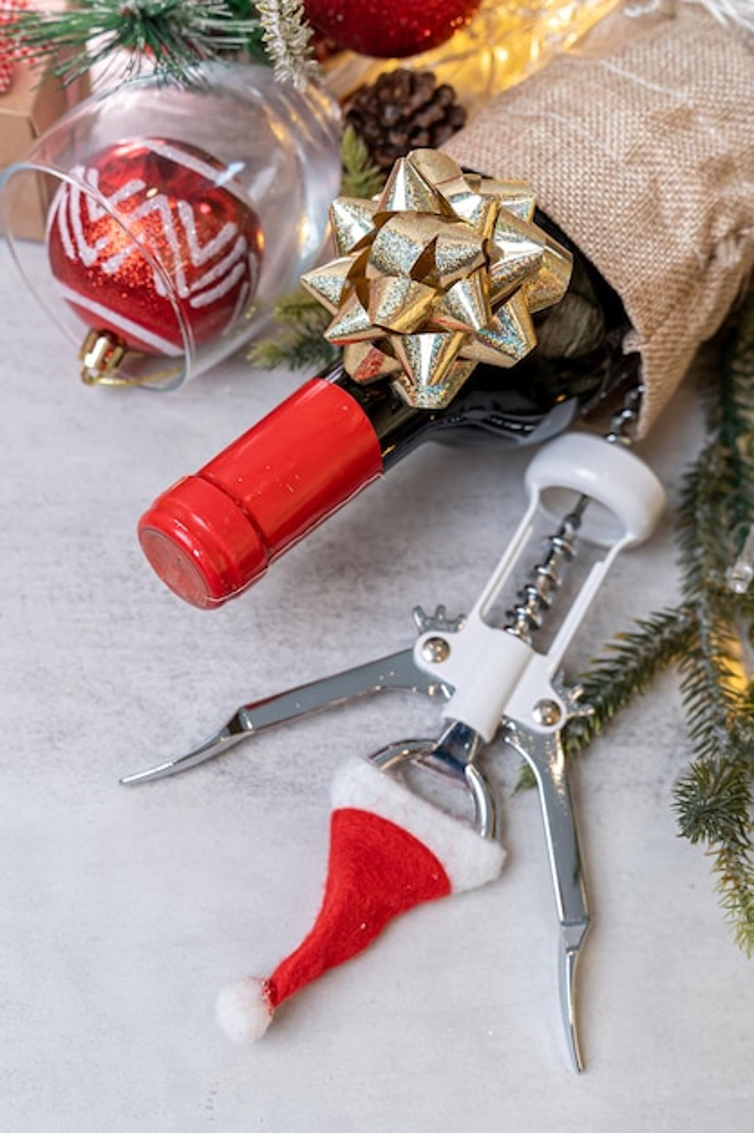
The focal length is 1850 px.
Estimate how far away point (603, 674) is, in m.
0.555
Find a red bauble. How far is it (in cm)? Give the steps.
Position in the image: (150, 236)
Endpoints: (73, 174), (239, 317)
Apparent size = sqrt((239 - 73)^2 + (317 - 174)^2) = 219 px
True size: about 6.5 cm
Distance from the camera = focal length * true size / apparent size = 1850 * 6.5 / 219 = 54.9 cm
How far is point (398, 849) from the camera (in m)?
0.521
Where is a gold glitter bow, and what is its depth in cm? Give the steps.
Position in the image: (436, 277)
Endpoints: (342, 346), (534, 205)
Apparent size = sqrt((534 - 342)^2 + (346 - 205)^2) = 238 px
True size: about 6.2 cm
Distance from the camera = focal length * true size / apparent size = 1850 * 6.2 / 238 = 48.2 cm
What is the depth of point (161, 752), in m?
0.540
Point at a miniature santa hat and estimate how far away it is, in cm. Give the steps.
Position in the image: (366, 885)
Endpoints: (228, 1034), (438, 809)
Apparent size = sqrt((438 - 228)^2 + (1034 - 809)^2) = 308 px
True size: about 8.6 cm
Distance from the camera = focal length * true size / apparent size = 1850 * 8.6 / 308 = 51.7 cm
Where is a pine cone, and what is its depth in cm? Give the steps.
Position in the image: (404, 114)
Endpoints: (346, 123), (461, 107)
Apparent size = sqrt((461 - 346)^2 + (123 - 107)^2) = 116 px
True size: about 3.8 cm
Distance from the camera = focal length * true size / apparent size = 1850 * 3.8 / 116 = 60.6 cm
